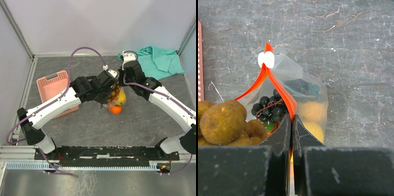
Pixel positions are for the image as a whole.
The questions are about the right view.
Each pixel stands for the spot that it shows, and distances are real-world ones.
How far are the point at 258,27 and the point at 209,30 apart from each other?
0.14 metres

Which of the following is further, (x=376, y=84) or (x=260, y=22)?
(x=260, y=22)

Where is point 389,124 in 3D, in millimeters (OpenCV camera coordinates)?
(210, 60, 357)

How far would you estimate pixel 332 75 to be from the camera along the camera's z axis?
0.39 metres

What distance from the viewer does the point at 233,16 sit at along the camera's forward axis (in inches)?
17.08

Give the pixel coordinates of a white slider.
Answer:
[266, 60]

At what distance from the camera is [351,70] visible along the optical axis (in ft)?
1.25

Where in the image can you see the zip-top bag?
[314,94]

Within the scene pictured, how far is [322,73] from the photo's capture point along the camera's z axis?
0.39 m

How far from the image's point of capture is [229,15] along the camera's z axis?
0.44m

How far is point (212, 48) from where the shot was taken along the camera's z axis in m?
0.43

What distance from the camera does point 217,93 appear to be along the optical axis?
40.8cm

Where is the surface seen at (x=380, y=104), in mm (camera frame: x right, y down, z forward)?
(194, 15, 365)

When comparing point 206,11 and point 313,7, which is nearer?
point 313,7

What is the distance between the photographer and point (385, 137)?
354 millimetres

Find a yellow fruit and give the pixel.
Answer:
(312, 112)

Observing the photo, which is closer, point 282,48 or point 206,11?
point 282,48

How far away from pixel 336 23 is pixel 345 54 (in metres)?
0.09

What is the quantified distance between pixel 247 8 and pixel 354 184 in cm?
50.3

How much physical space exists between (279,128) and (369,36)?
14.93 inches
